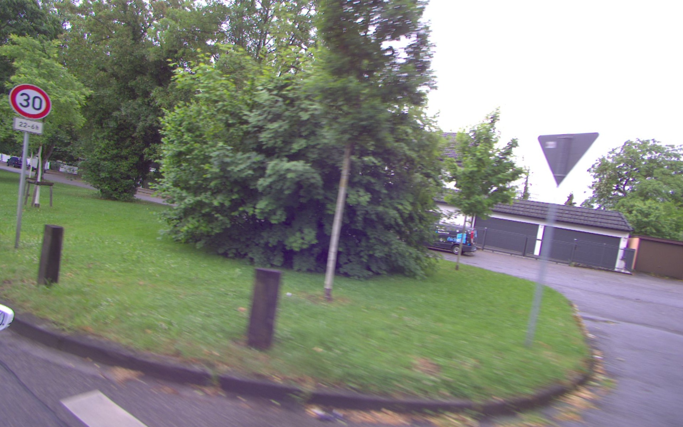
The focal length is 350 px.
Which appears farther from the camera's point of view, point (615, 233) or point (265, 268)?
point (615, 233)

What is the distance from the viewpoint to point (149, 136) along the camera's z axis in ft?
83.3

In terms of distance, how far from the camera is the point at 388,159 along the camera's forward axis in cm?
1152

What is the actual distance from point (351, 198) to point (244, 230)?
3.08m

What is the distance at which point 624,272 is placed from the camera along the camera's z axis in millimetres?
24356

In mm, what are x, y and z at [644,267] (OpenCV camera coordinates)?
(21035, 2991, 24541)

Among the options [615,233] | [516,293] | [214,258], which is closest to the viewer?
[214,258]

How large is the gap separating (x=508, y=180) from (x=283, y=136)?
10241mm

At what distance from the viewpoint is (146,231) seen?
1225cm

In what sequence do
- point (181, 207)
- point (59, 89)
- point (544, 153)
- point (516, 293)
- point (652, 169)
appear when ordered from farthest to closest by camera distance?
point (652, 169) > point (59, 89) > point (516, 293) > point (181, 207) > point (544, 153)

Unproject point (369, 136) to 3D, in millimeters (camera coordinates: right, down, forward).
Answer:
(425, -1324, 5578)

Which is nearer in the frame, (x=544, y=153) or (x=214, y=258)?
(x=544, y=153)

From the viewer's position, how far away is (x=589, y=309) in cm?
1062

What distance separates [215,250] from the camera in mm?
9777

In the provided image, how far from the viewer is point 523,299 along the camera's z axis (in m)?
9.62

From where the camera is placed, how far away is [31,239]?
764 centimetres

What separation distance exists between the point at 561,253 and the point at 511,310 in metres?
25.1

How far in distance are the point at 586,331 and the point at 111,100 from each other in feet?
86.7

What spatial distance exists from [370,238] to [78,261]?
6.42 m

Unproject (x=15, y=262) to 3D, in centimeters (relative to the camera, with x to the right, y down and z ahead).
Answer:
(-517, 59, 554)

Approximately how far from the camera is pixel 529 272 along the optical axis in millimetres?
18715

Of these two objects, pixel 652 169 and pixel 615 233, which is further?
pixel 652 169

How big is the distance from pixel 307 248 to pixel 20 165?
77.3 meters
